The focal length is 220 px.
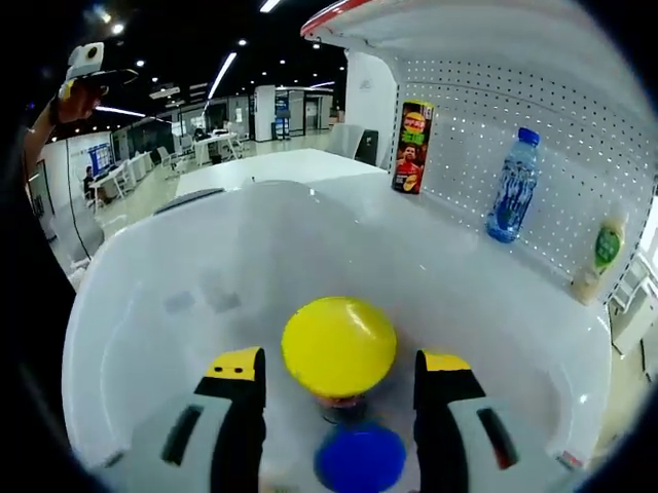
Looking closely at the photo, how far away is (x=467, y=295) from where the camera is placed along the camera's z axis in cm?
21.6

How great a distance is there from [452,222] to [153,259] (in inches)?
19.16

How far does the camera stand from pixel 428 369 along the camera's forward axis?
7.8 centimetres

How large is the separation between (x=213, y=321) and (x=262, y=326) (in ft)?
0.281

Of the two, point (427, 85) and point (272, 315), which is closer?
point (272, 315)

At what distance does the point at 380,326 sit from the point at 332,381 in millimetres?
46

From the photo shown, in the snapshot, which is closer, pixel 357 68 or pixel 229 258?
pixel 229 258

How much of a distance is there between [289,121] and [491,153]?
7.217m

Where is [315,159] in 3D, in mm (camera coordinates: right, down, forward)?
(-170, -621, 1444)

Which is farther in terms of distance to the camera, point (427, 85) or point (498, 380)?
point (427, 85)

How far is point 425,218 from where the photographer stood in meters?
0.361

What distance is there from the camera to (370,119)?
272.4 cm

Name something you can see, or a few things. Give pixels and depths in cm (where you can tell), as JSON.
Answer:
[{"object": "water bottle", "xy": [514, 185]}, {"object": "white-green bottle", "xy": [601, 257]}, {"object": "blue-capped bottle", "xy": [360, 459]}, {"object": "yellow lid", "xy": [339, 344], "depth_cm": 11.8}, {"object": "white shopping basket", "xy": [154, 308]}, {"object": "red chip can", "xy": [413, 134], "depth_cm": 37.4}]

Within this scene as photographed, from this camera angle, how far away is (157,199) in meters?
3.071

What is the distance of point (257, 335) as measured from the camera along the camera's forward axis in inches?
12.51

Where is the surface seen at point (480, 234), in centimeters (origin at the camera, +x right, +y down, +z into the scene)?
(25.4, -2.3, 33.0)

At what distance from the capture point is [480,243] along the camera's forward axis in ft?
1.001

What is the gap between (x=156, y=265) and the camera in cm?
22.1
